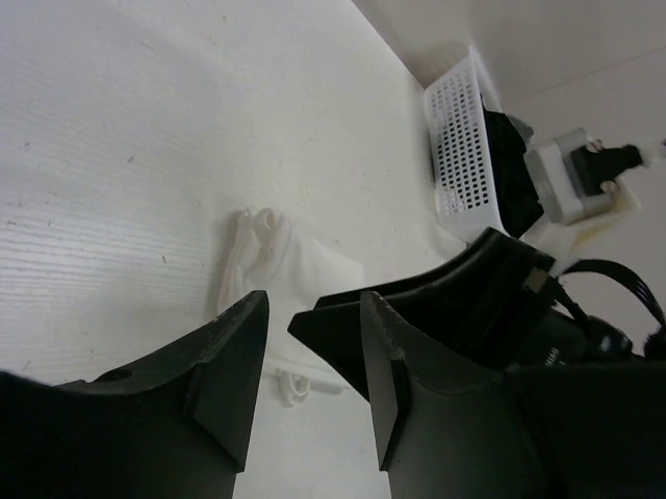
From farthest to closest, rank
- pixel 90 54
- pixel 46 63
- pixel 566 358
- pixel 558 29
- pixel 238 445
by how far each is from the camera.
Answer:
1. pixel 558 29
2. pixel 90 54
3. pixel 46 63
4. pixel 566 358
5. pixel 238 445

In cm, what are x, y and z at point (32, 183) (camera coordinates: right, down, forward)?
(-15.0, -3.7, 20.5)

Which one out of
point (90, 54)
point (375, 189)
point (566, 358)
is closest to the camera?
point (566, 358)

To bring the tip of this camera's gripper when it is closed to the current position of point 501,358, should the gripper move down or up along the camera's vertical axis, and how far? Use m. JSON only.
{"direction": "down", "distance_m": 0.028}

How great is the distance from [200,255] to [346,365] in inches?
5.32

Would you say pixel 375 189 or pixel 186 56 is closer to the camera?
pixel 186 56

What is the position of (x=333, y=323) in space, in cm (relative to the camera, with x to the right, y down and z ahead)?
(0.4, 3.6, 21.1)

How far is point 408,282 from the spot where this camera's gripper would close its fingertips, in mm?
106

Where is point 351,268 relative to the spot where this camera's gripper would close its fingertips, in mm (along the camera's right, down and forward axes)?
(33, -2, 292)

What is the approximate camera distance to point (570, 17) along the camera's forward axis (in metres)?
0.65

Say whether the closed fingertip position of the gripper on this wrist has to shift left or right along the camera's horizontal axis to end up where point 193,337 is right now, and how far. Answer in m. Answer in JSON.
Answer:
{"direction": "left", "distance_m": 0.027}

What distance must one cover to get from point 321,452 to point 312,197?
23.7cm

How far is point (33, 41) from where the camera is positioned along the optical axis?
0.22 metres

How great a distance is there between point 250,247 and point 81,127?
0.455ft

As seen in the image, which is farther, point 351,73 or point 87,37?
point 351,73

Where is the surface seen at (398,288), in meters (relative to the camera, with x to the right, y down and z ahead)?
(0.042, 0.019, 0.236)

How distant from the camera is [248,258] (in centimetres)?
31.8

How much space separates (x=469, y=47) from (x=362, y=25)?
228 mm

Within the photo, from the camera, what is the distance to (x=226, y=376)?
100 mm

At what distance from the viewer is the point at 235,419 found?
4.27 inches

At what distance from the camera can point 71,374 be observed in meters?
0.20

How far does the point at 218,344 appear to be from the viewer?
94 millimetres

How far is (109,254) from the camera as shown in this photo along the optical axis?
9.09 inches

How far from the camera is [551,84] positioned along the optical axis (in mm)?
825

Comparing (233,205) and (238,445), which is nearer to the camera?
(238,445)

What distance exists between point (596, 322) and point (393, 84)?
0.55 m

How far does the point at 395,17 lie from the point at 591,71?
42.9 cm
